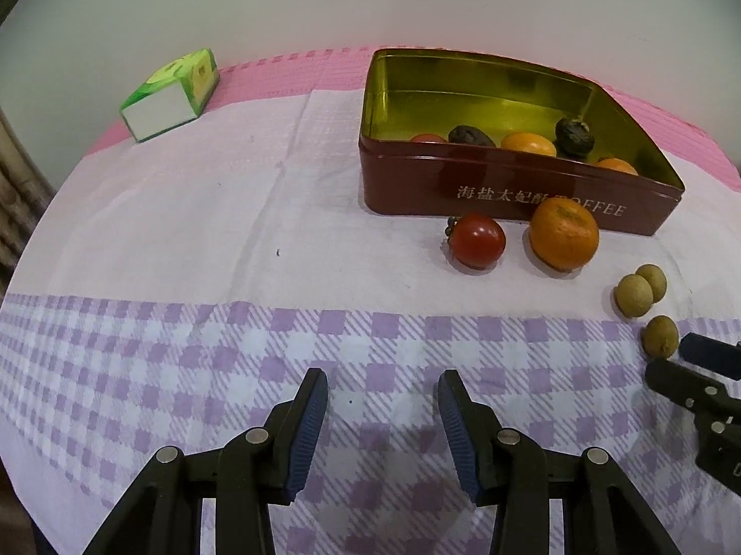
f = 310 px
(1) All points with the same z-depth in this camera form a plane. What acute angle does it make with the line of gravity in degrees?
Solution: Approximately 59 degrees.
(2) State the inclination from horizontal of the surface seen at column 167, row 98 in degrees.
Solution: Approximately 88 degrees.
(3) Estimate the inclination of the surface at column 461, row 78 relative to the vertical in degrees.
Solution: Approximately 0 degrees.
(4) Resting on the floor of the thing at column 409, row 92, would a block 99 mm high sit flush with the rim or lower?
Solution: No.
